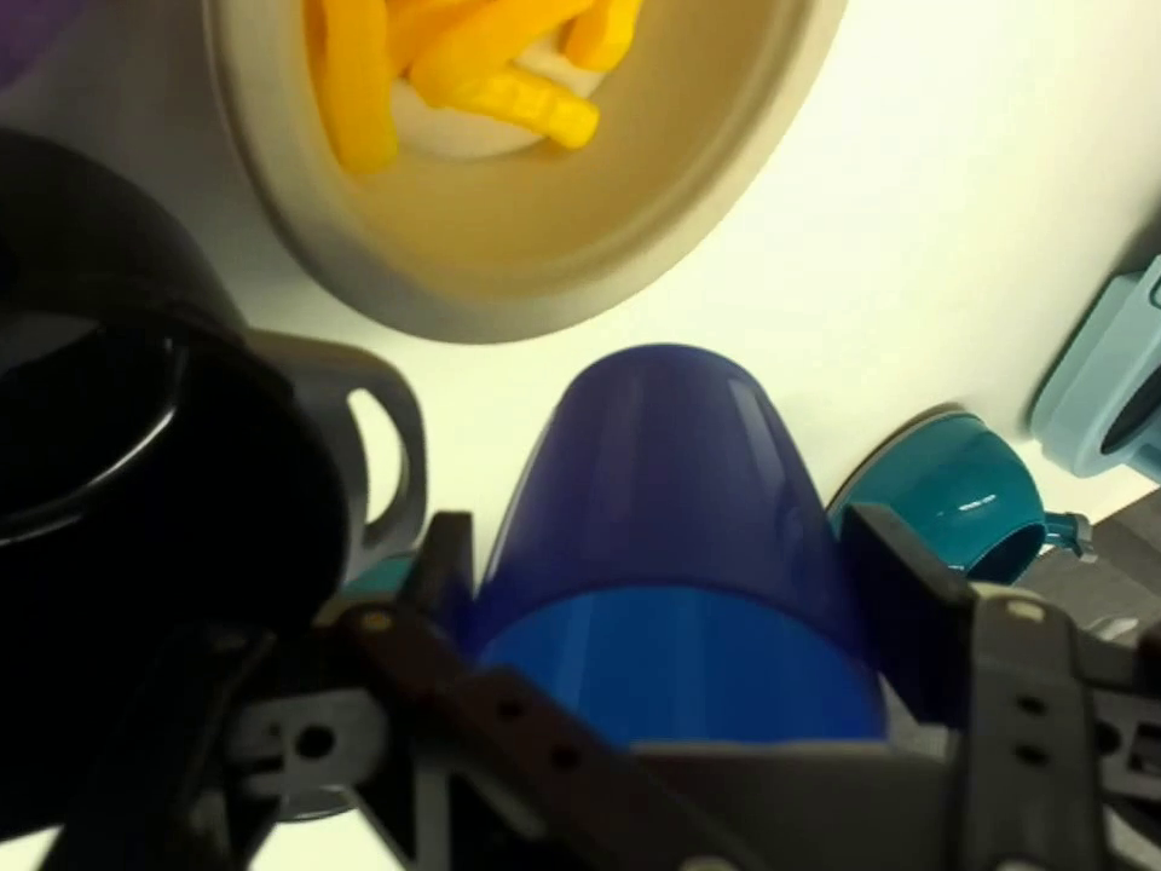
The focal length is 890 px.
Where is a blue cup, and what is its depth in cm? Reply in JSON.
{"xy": [605, 566], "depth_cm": 13.7}
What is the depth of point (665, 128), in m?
0.23
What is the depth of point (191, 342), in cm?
12.4
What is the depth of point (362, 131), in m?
0.18
